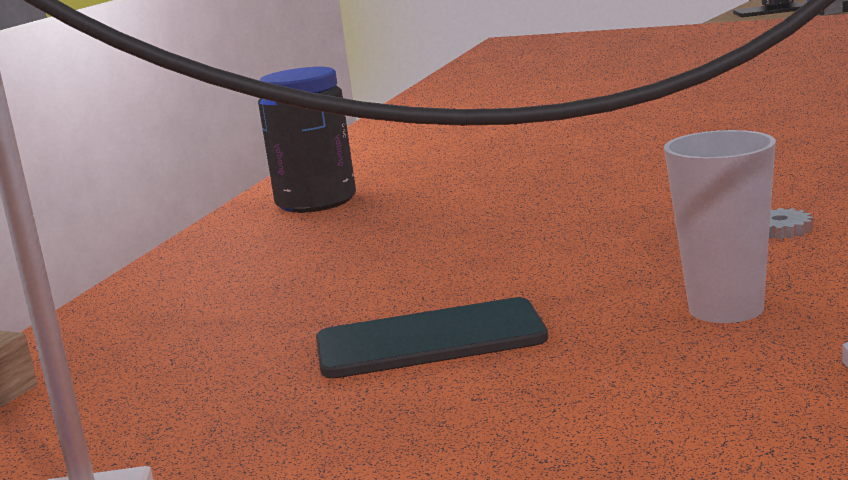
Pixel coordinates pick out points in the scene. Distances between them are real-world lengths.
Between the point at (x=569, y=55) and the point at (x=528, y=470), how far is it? 1.202 metres.
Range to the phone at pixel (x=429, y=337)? 0.762 metres.
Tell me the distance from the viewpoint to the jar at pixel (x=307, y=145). 1.077 metres.
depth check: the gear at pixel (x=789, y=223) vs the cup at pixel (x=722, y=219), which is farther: The gear.
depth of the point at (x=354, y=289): 0.889 metres.
